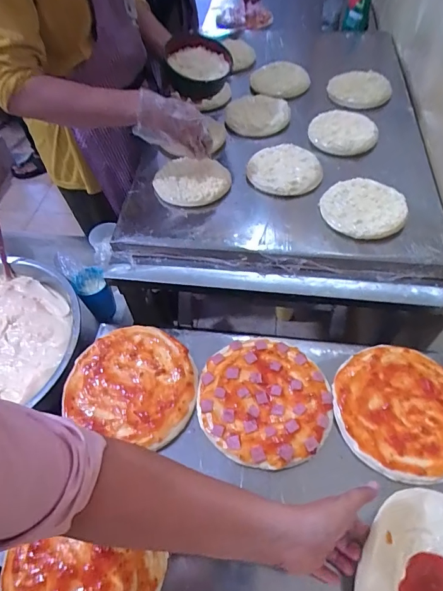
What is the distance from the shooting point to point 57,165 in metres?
0.932

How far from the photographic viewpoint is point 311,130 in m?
0.869

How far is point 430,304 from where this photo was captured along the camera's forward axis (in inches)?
25.21

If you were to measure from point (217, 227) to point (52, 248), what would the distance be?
0.552 metres

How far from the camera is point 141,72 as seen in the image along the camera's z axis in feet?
2.815

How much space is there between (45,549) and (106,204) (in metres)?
0.757

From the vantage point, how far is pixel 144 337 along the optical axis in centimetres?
64.3

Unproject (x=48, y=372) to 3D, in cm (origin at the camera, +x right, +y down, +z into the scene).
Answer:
(-31.0, 13.8, 69.2)

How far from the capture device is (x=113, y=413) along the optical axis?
22.91 inches

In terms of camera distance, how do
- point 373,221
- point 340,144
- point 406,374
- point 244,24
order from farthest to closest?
point 244,24 → point 340,144 → point 373,221 → point 406,374

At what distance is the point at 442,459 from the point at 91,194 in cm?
90.4

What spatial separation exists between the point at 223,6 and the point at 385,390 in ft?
5.520

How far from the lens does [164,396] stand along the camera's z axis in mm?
583

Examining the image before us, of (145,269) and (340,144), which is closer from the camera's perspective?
(145,269)

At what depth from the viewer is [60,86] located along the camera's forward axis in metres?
0.636

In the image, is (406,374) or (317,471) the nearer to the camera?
(317,471)

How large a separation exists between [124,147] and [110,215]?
0.729 feet

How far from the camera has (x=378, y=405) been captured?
1.866 ft

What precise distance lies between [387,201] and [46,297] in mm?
695

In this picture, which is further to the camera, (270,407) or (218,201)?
(218,201)

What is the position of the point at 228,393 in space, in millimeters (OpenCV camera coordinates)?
(10, 147, 584)

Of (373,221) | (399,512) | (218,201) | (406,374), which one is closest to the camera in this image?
(399,512)

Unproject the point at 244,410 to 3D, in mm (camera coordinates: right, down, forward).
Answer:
(34, 168, 569)
